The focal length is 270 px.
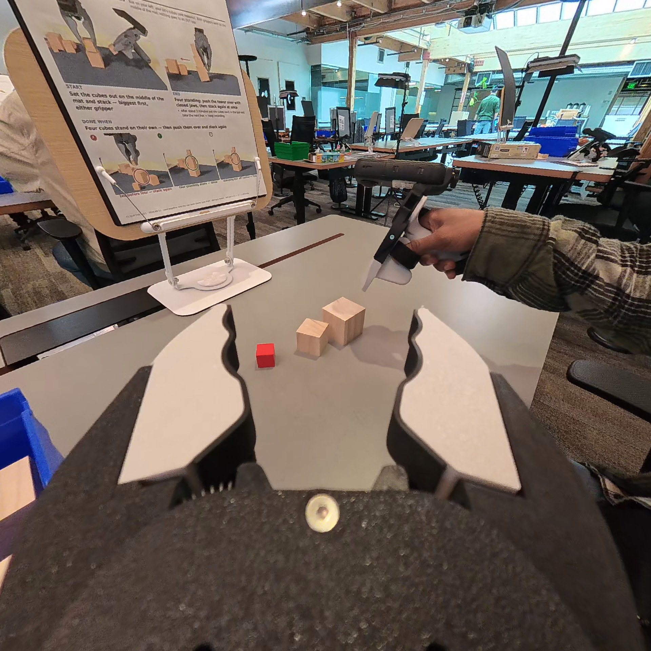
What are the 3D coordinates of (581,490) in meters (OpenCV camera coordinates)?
(0.054, 0.035, 0.058)

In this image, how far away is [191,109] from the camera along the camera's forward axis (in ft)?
1.434

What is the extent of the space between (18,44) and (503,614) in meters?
0.568

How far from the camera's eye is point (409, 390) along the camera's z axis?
8.0 cm

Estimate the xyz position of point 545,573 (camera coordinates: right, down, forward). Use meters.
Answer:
(0.037, 0.042, 0.046)

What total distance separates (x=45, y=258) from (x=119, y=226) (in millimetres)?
3043

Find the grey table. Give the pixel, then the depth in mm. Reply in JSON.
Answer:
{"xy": [317, 422], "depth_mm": 333}

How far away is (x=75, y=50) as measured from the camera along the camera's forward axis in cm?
33.1

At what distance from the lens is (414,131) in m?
3.358

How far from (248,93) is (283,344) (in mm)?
464

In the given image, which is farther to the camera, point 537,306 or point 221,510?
point 537,306

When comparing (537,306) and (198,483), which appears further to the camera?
(537,306)

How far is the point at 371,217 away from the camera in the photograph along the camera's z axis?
3.499 m

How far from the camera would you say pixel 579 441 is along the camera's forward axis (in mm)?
1097

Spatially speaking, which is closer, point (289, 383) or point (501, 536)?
point (501, 536)

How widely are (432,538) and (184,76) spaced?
23.95 inches

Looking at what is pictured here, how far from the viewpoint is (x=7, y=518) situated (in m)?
0.206

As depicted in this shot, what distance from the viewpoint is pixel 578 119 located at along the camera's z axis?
439.6 centimetres

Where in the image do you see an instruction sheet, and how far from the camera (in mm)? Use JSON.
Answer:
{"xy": [141, 105], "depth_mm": 390}
